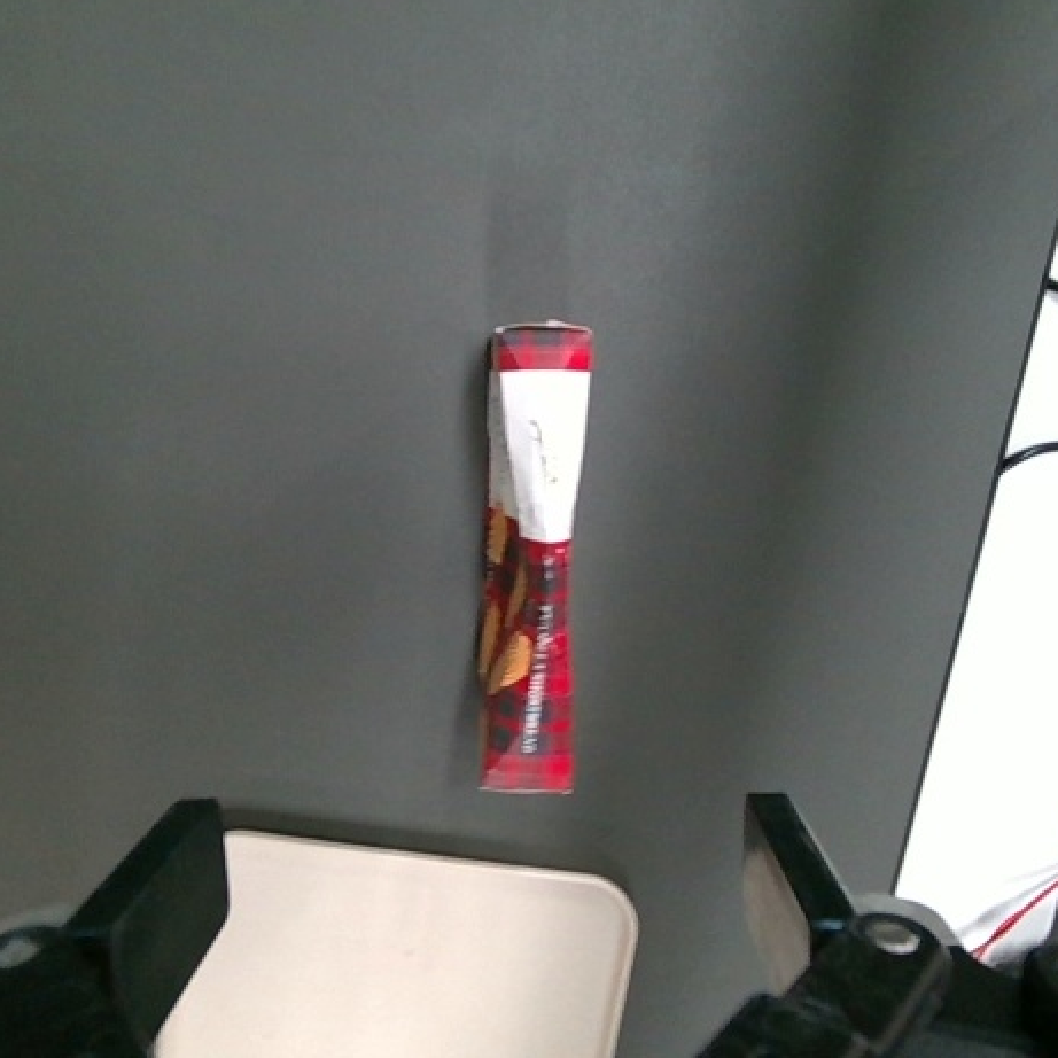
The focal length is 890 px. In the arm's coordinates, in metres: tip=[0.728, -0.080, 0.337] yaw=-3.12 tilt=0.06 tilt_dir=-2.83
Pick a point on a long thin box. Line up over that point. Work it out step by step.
Long thin box: pixel (531, 579)
Where the gripper would land: (485, 530)
Error right in the image ≈ 0.021 m
Error up in the image ≈ -0.008 m
Image right, in the arm's axes = (cos(yaw), sin(yaw)) = (cos(-3.12), sin(-3.12)) = (-1.000, -0.022)
Image up, in the arm's axes = (-sin(yaw), cos(yaw)) = (0.022, -1.000)
Move = error right × image right + error up × image up = 0.021 × (-1.000, -0.022) + (-0.008) × (0.022, -1.000) = (-0.021, 0.008) m
Goal = tip + move = (0.728, -0.080) + (-0.021, 0.008) = (0.707, -0.072) m
Distance to move = √((-0.021)² + 0.008²) = 0.022 m
Already lined up (within 0.02 m)? 0.022 ≥ 0.02, so no
